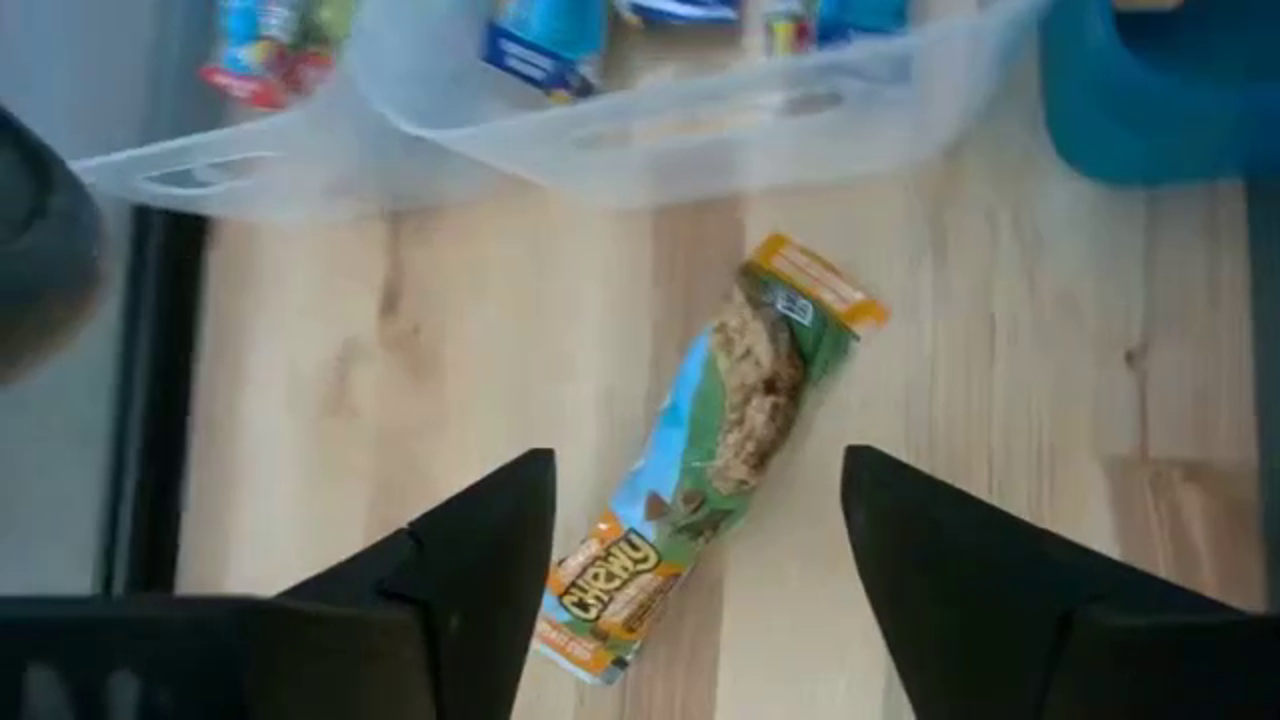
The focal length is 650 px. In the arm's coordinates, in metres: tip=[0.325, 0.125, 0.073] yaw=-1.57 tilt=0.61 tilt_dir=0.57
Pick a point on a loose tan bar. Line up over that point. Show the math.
Loose tan bar: pixel (705, 459)
Spot straight below the gripper: (783, 474)
Error right in the image ~ -0.016 m
Error up in the image ~ 0.005 m
Image right, in the arm's axes = (cos(yaw), sin(yaw)) = (cos(-1.57), sin(-1.57)) = (0.001, -1.000)
Image up, in the arm's axes = (-sin(yaw), cos(yaw)) = (1.000, 0.001)
Move = error right * image right + error up * image up = -0.016 * (0.001, -1.000) + 0.005 * (1.000, 0.001) = (0.005, 0.016) m
New position = tip + move = (0.325, 0.125) + (0.005, 0.016) = (0.330, 0.141) m
Distance to move = sqrt(0.005**2 + 0.016**2) = 0.017 m
Already lined up (within 0.02 m)? 0.017 < 0.02, so yes
